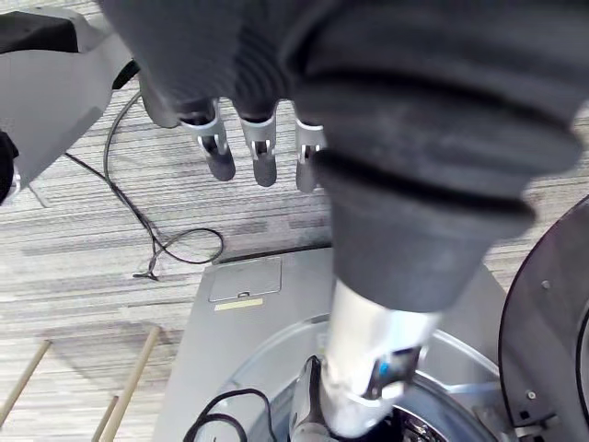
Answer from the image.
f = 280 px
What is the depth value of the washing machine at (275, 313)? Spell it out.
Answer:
Four hundred fifty-six millimetres.
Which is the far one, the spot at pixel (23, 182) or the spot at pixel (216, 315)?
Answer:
The spot at pixel (216, 315).
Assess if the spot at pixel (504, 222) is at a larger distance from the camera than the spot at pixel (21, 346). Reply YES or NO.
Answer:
NO.
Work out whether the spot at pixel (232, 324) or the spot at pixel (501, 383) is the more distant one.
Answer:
The spot at pixel (232, 324).
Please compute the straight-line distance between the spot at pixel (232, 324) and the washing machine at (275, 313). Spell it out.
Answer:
Seventy-three millimetres.
